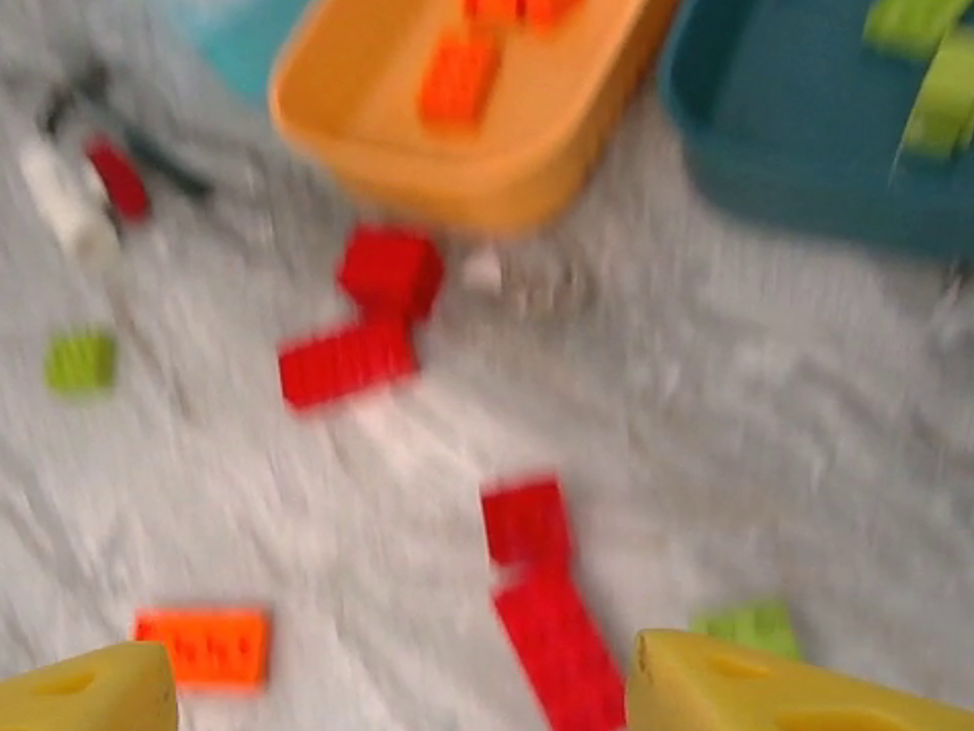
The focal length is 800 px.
**Question:** To crop the orange rectangular brick at pixel x=217, y=648 out of this picture while leaving the red block at pixel x=563, y=656 in, which edge, right or left, should the crop come from?
**Answer:** Left.

**Question:** If someone looked at this image through the back of the sheet, on which side of the orange rectangular brick at pixel x=217, y=648 would they see the red block at pixel x=563, y=656, right or left?
**Answer:** Left.

